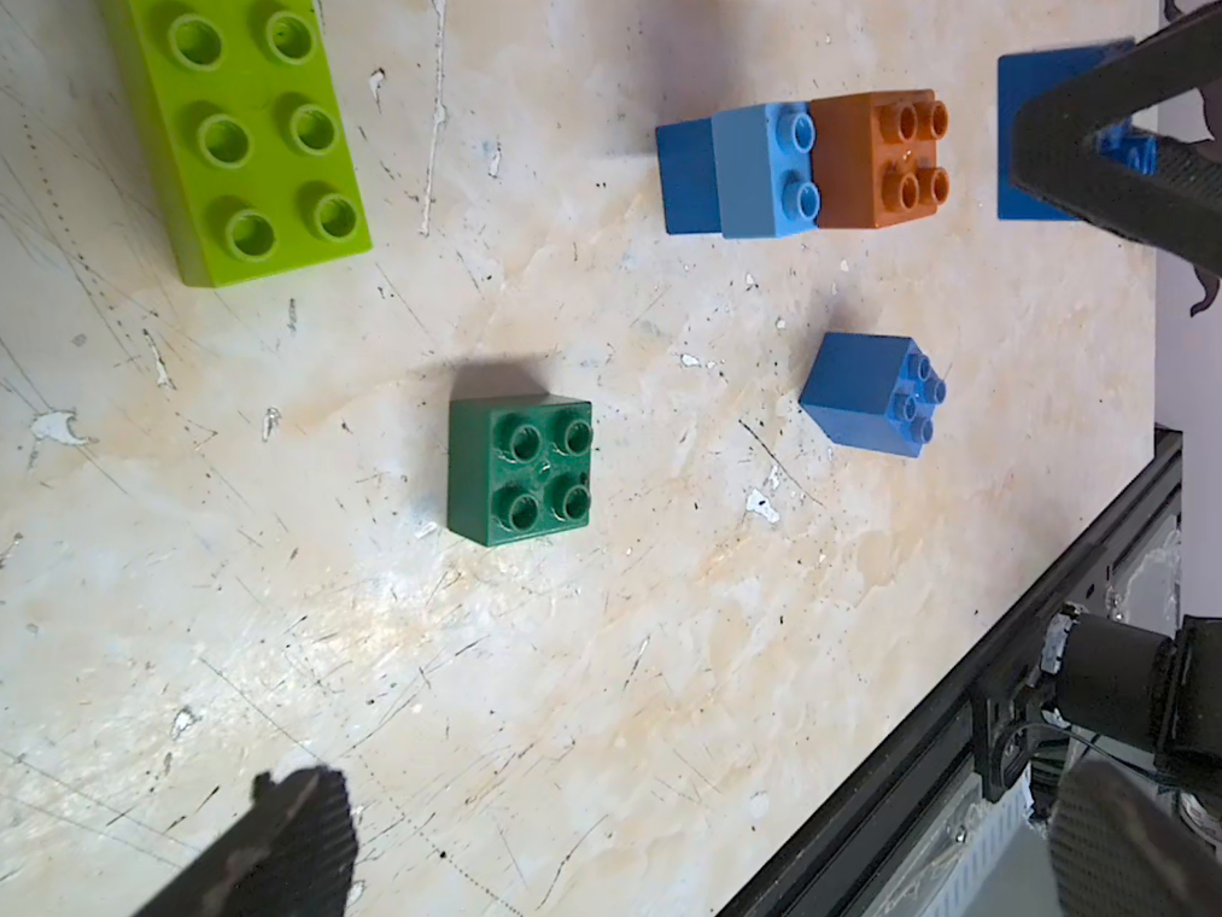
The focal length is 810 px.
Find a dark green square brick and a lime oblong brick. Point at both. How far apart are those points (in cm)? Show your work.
Dark green square brick: at (520, 472), depth ~ 19.9 cm
Lime oblong brick: at (227, 88), depth ~ 14.8 cm
Gap in the image plane ~ 8.4 cm
Depth gap = 19.9 - 14.8 = 5.1 cm
Straight-line distance = sqrt(gap in the image plane**2 + depth gap**2) = sqrt(8.4**2 + 5.1**2) = 9.8 cm
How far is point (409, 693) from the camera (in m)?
0.203
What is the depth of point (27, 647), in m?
0.148
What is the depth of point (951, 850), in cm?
42.0
